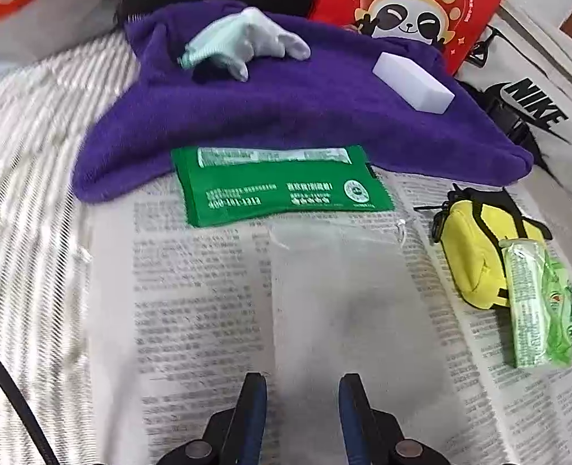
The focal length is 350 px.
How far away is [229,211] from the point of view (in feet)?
0.56

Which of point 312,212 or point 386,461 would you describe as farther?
point 312,212

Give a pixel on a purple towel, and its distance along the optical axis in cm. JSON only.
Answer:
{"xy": [285, 119], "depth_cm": 19.8}

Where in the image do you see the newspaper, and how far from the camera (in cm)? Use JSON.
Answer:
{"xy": [195, 299], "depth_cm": 14.0}

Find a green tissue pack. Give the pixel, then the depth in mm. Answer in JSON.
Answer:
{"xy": [539, 311], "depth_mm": 145}

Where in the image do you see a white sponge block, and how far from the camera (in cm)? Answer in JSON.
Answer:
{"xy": [412, 83], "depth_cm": 32.2}

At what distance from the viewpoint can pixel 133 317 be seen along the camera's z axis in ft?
0.42

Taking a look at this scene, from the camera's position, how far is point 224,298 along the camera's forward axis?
143 mm

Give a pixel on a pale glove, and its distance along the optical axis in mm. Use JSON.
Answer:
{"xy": [246, 43], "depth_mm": 256}

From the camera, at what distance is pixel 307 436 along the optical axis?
0.11m

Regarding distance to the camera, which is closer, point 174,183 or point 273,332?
point 273,332

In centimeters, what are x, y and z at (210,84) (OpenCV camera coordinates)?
(-5.7, -11.5, 24.6)

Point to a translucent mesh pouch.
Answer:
(336, 311)

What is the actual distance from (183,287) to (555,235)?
0.36 m

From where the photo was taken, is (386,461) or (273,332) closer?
(386,461)

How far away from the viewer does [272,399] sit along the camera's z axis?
11.9 centimetres

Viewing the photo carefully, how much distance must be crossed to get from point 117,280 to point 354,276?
0.11m

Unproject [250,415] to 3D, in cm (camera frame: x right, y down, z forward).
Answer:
(-1.0, 4.9, 8.4)

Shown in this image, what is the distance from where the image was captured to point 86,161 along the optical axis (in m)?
0.16

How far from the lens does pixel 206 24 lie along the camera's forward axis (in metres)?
0.30

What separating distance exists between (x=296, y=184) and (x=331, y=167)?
1.25 inches

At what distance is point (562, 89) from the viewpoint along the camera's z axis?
34.2 cm

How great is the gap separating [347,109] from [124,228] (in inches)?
5.78
